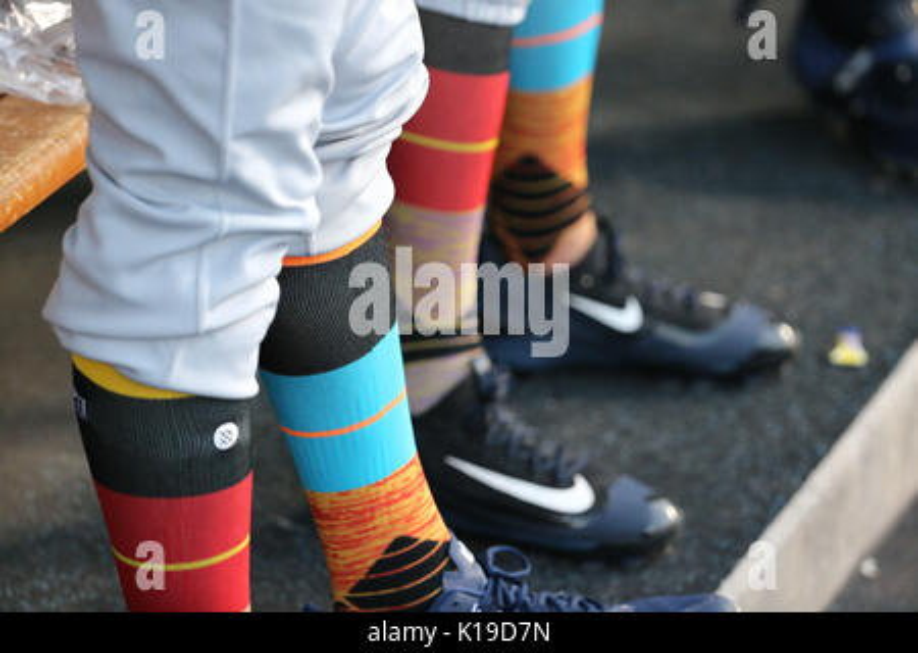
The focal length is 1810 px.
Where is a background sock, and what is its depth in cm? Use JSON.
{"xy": [447, 190], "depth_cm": 141.6}
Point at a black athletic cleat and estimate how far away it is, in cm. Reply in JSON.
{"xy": [639, 323], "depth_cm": 173.0}
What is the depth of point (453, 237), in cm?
144.5
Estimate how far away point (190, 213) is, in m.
1.030
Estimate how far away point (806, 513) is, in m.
1.553
